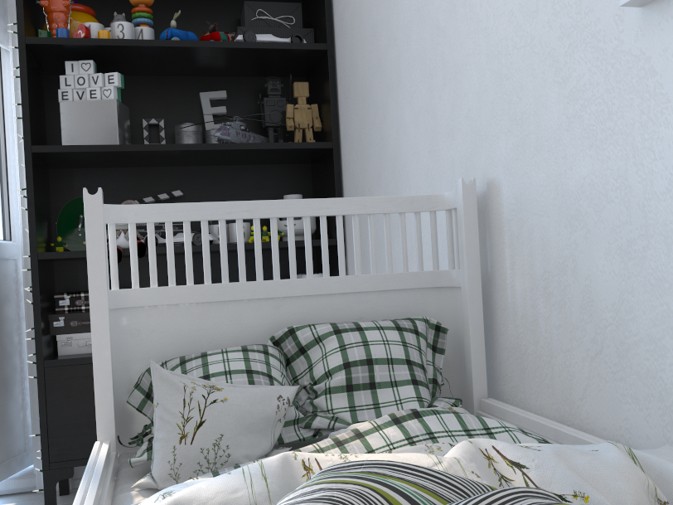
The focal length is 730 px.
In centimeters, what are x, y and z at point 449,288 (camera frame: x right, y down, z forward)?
(21, 7, 138)

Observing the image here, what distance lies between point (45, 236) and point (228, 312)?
117cm

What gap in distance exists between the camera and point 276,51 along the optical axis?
2289 mm

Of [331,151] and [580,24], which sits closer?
[580,24]

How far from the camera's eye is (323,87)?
2.37 meters

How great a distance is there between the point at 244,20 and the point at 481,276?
1.47 m

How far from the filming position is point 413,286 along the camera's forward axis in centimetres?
139

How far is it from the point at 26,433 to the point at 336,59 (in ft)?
5.28

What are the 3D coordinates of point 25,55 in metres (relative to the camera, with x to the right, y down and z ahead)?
(-0.87, -0.55, 2.08)

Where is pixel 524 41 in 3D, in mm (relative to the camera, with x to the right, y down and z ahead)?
(296, -333, 1159)

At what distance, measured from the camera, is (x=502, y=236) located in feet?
4.14

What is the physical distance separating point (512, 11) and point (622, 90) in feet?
1.09

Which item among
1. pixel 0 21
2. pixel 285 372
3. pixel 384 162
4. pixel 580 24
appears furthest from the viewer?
pixel 0 21

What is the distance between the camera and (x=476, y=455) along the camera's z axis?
0.62 meters

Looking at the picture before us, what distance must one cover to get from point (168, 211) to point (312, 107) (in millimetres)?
1218

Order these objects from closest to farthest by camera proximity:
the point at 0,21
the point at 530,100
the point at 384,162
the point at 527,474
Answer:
1. the point at 527,474
2. the point at 530,100
3. the point at 384,162
4. the point at 0,21

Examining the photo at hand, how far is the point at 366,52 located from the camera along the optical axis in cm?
198

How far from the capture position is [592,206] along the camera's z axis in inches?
39.4

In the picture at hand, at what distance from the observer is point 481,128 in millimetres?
1324

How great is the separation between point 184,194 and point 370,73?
864 mm

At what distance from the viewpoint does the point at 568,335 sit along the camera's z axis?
1074 mm

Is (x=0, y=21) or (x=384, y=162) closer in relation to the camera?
(x=384, y=162)

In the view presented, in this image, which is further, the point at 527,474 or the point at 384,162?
the point at 384,162
